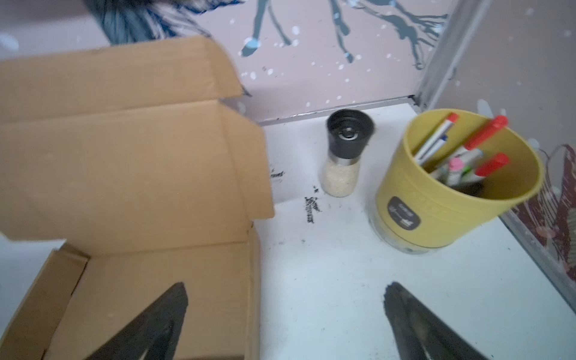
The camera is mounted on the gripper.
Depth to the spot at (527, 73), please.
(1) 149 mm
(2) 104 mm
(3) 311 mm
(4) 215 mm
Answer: (3)
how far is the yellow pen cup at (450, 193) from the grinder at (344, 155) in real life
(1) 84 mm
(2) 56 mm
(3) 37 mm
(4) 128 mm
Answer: (4)
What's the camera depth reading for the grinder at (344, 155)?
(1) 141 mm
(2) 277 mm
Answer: (2)
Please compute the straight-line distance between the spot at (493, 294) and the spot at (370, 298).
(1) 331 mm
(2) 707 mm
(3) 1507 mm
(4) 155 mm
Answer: (4)
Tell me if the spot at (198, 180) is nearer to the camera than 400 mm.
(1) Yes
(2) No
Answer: (1)
